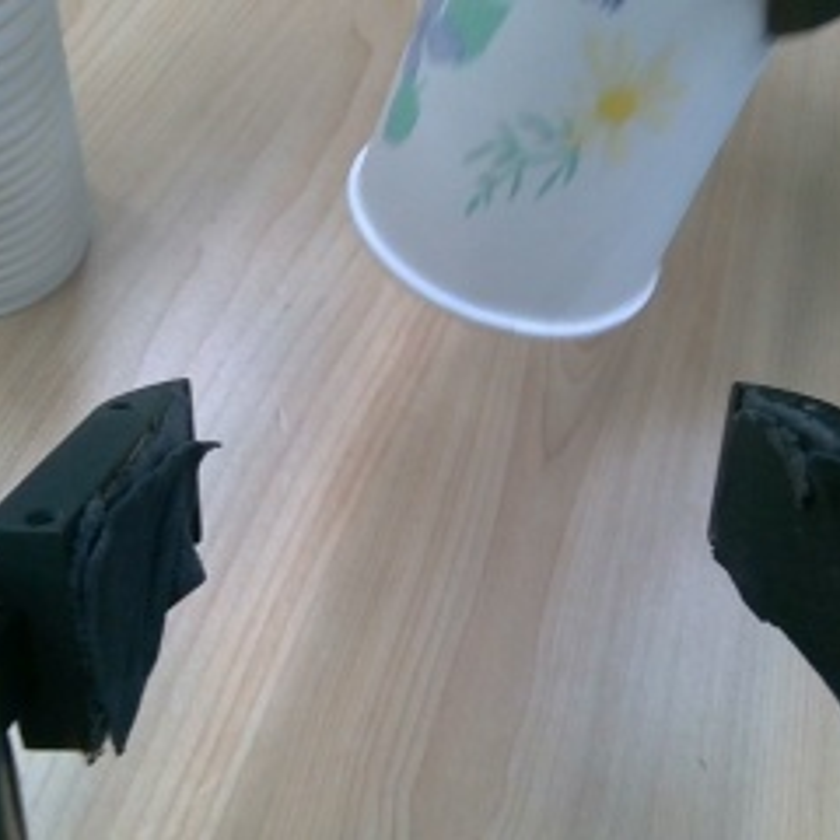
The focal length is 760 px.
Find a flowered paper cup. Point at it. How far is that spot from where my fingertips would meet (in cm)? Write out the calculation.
Where the fingertips would meet: at (449, 433), depth ≈ 11.2 cm
Flowered paper cup: at (565, 103), depth ≈ 11.6 cm
Forward = object depth − fingertip depth = 11.6 − 11.2 = 0.4 cm
Right of the fingertips ≈ 1.8 cm
Down from the fingertips ≈ -5.1 cm
Straight-line distance = √(forward² + right² + down²) = √(0.4² + 1.8² + (-5.1)²) = 5.4 cm
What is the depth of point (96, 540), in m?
0.065
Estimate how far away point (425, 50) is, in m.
0.125
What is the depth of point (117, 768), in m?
0.174
